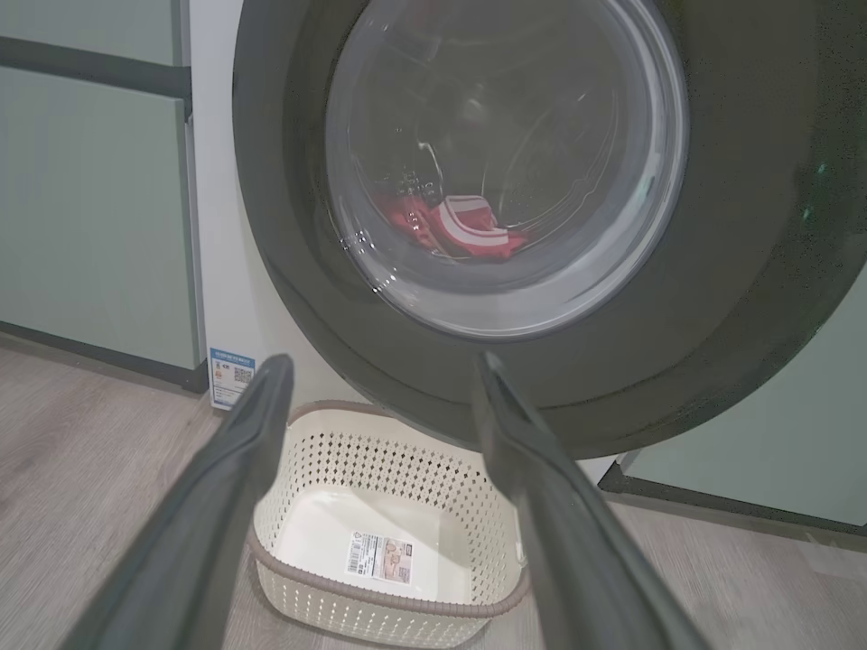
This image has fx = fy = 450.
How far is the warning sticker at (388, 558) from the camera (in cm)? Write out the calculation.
Physical size ≈ 8.7 cm
Endpoints: (349, 551), (412, 563)
Apparent size = √((412 − 349)² + (563 − 551)²) = 64 px
Depth = focal length × physical size / apparent size = 450 × 8.7 / 64 = 61.2 cm
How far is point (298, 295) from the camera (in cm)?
53.0
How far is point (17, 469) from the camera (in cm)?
61.3
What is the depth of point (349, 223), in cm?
53.4
